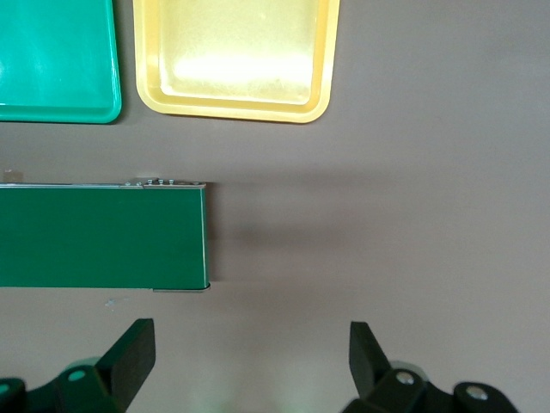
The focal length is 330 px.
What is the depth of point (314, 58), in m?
0.464
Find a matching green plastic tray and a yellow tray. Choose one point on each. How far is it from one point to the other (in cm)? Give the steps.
Matching green plastic tray: at (58, 43), depth ≈ 45.9 cm
Yellow tray: at (243, 59), depth ≈ 46.7 cm
Difference in the image plane ≈ 25.9 cm
Depth difference = 46.7 - 45.9 = 0.8 cm
Straight-line distance = √(difference in the image plane² + depth difference²) = √(25.9² + 0.8²) = 25.9 cm
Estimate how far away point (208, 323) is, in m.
0.581
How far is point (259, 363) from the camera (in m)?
0.605
